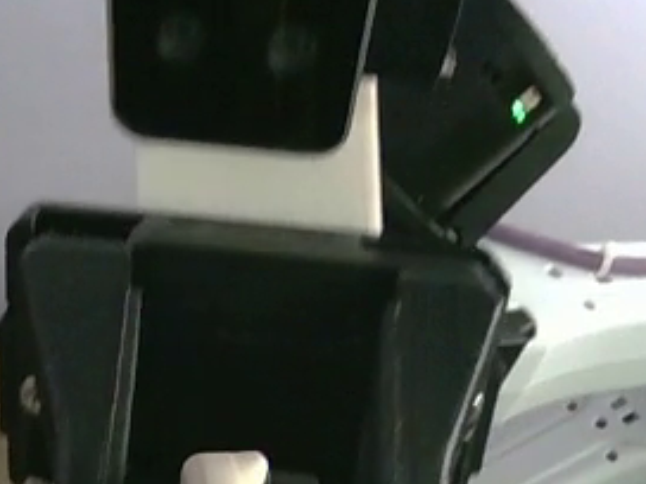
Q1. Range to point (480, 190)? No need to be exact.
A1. Maybe 0.27 metres.

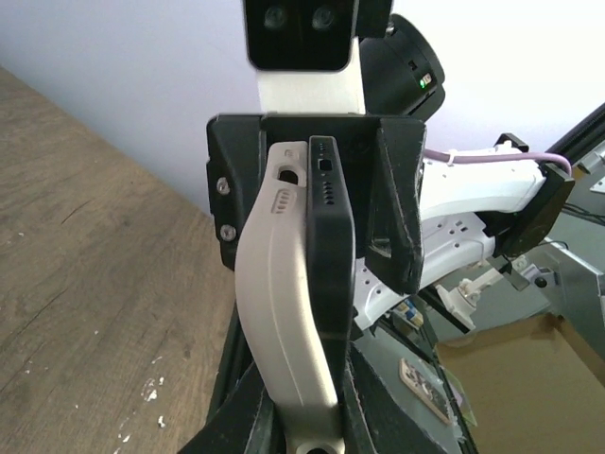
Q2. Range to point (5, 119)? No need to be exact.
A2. Maybe 0.50 metres.

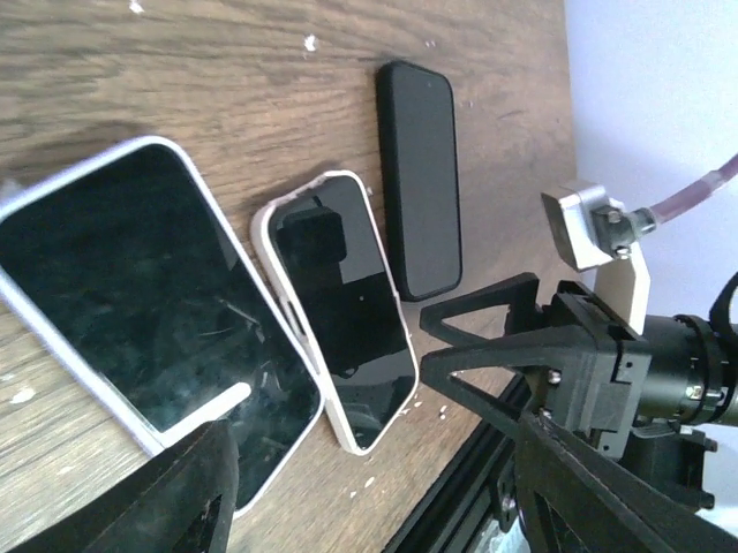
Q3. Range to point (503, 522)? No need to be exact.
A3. Maybe 0.42 metres.

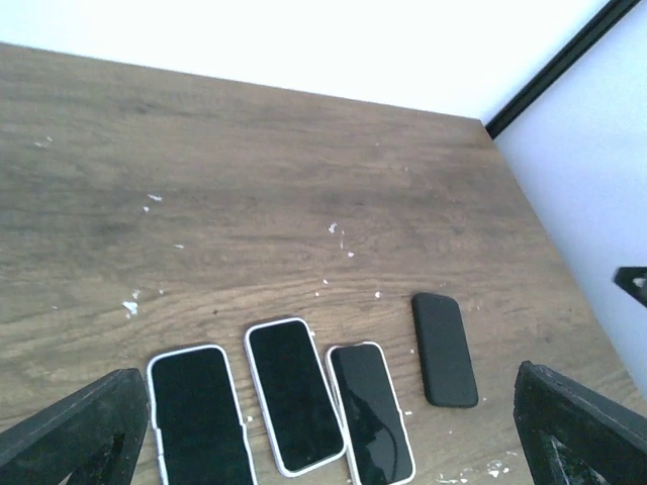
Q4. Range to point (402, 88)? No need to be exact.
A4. Maybe 0.77 metres.

